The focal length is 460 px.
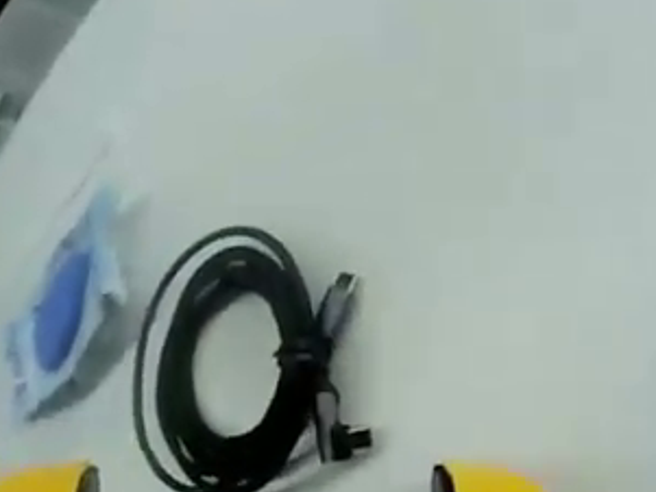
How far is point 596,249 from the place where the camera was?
0.120 metres

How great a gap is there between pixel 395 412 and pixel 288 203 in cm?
10.4

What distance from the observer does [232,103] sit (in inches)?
10.42

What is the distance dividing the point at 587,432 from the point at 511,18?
15.2 cm

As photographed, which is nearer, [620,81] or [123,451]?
[620,81]

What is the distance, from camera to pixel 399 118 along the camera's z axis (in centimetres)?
18.1

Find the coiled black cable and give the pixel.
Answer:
(232, 369)

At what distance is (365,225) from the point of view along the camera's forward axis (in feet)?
0.575

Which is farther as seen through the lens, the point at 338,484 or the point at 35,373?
the point at 35,373

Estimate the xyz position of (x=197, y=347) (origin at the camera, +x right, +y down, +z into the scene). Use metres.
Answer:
(-0.062, 0.049, 0.211)

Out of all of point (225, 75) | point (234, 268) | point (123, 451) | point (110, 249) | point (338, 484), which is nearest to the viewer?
point (338, 484)

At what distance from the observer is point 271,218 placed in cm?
20.9

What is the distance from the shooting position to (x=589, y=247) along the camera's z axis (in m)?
0.121

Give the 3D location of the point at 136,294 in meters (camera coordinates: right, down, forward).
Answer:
(-0.116, 0.030, 0.262)

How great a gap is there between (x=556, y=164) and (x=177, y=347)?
0.179 meters

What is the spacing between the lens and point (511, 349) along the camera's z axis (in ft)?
0.416

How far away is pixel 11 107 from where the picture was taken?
257.7 centimetres

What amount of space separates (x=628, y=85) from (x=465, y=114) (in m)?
0.064
